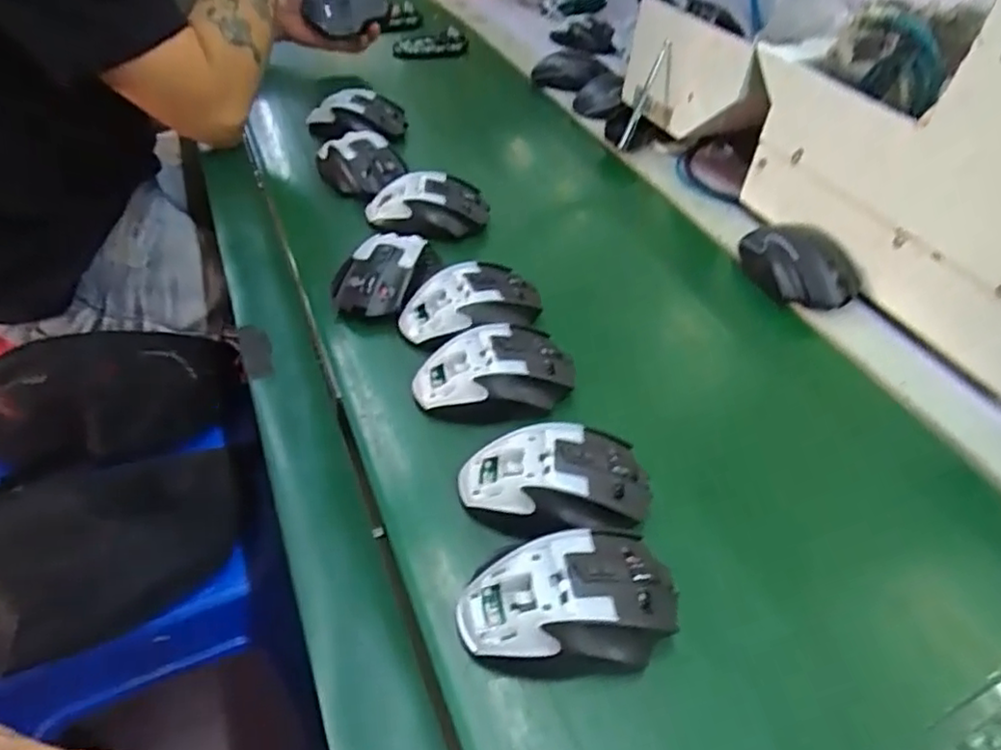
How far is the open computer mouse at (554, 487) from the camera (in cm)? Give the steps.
Edges: (456, 485), (645, 472)
Real size ≈ 11.6 cm
Size in the image = √((645 − 456)² + (485 − 472)²) = 189 px
Focal length ≈ 640 px
Distance = focal length × real size / size in the image = 640 × 11.6 / 189 = 39.3 cm
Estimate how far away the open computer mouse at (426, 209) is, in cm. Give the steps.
Edges: (367, 204), (487, 223)
Real size ≈ 11.9 cm
Size in the image = √((487 − 367)² + (223 − 204)²) = 121 px
Distance = focal length × real size / size in the image = 640 × 11.9 / 121 = 62.9 cm
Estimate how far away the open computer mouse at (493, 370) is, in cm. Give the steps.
Edges: (411, 384), (575, 371)
Real size ≈ 12.1 cm
Size in the image = √((575 − 411)² + (384 − 371)²) = 165 px
Distance = focal length × real size / size in the image = 640 × 12.1 / 165 = 46.9 cm
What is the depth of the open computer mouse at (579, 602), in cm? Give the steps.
Edges: (455, 610), (677, 595)
Real size ≈ 11.9 cm
Size in the image = √((677 − 455)² + (610 − 595)²) = 223 px
Distance = focal length × real size / size in the image = 640 × 11.9 / 223 = 34.2 cm
